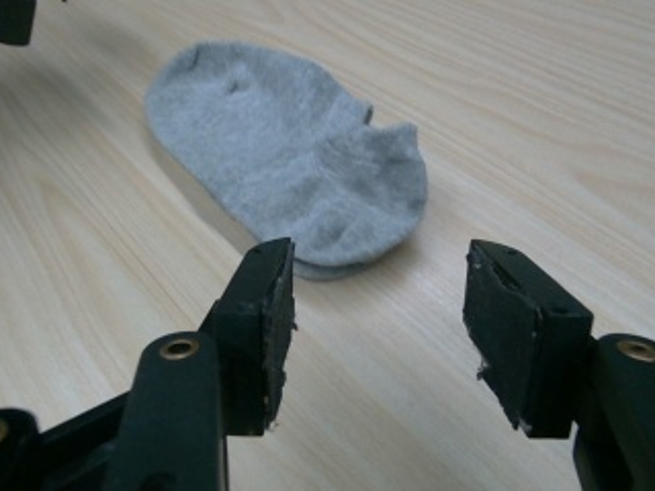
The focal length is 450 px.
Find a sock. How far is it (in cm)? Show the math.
Position in the image: (285, 154)
Endpoints: (232, 239), (332, 78)
Apparent span = √((332 − 232)² + (239 − 78)²) = 190 px
Actual span ≈ 9.0 cm
Distance from the camera = focal length × actual span / apparent span = 450 × 9.0 / 190 = 21.3 cm
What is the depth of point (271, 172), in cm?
19.8
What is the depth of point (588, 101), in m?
0.224
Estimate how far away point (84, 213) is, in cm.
21.0
